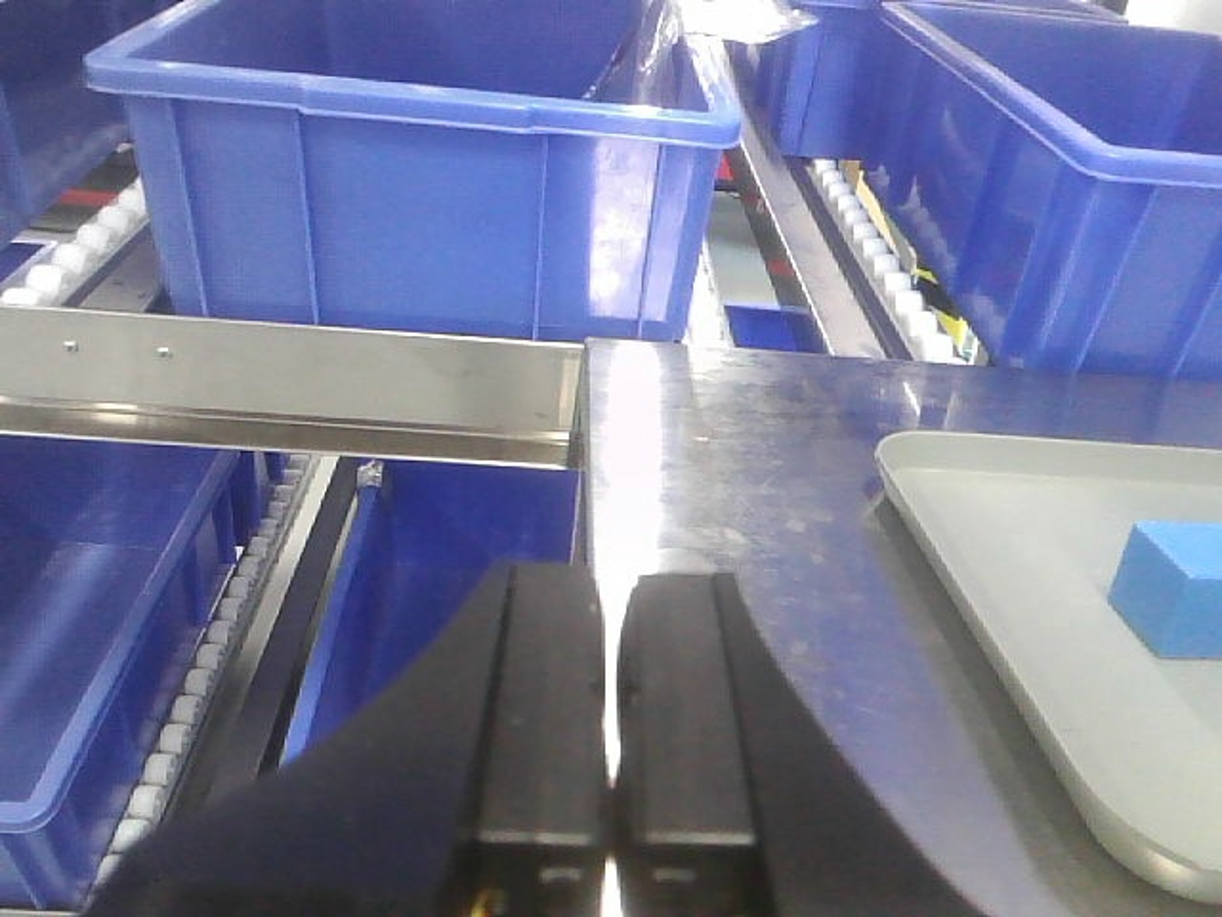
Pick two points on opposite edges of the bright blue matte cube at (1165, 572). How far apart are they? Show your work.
Physical span ~ 4.6 cm
Opposite edges: (1165, 522), (1165, 656)
Apparent span = 656 - 522 = 134 px
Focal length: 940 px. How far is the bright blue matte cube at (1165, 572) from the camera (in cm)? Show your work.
Distance = focal length * physical span / apparent span = 940 * 4.6 / 134 = 32.3 cm
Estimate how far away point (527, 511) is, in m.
1.166
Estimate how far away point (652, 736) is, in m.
0.085
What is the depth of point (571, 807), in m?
0.077
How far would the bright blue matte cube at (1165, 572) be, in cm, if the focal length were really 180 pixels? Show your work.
Distance = focal length * physical span / apparent span = 180 * 4.6 / 134 = 6.2 cm
